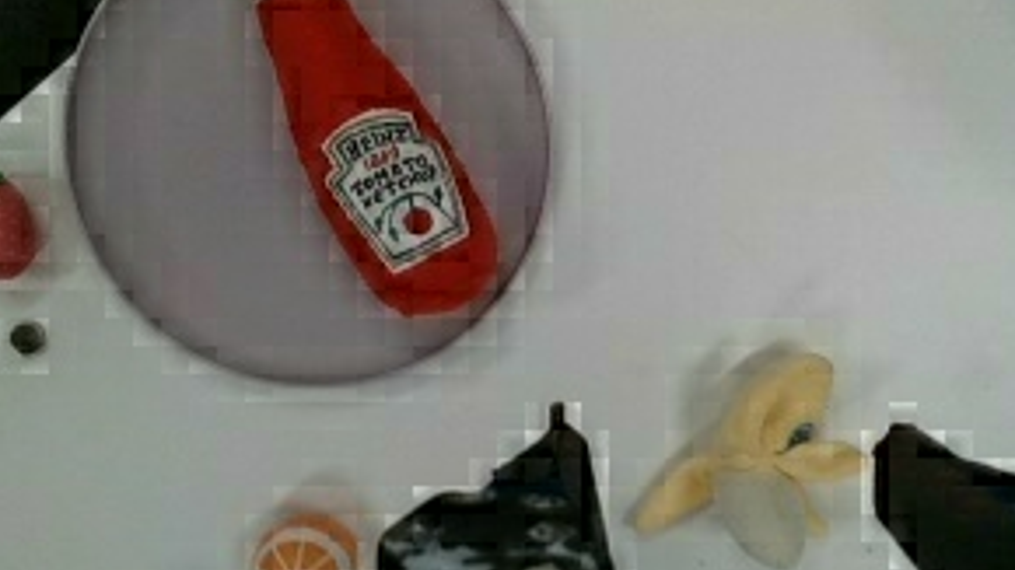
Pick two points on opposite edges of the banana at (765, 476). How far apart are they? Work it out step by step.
Physical span ~ 7.6 cm
Edges: (720, 433), (823, 532)
Apparent span = sqrt((823 - 720)**2 + (532 - 433)**2) = 143 px
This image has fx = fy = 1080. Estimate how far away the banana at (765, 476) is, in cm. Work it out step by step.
Distance from the camera = focal length * physical span / apparent span = 1080 * 7.6 / 143 = 57.4 cm
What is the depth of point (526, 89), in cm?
55.7
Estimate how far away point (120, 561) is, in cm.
54.9
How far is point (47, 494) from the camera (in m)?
0.55
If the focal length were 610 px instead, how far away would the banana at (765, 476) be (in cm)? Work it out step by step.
Distance from the camera = focal length * physical span / apparent span = 610 * 7.6 / 143 = 32.4 cm
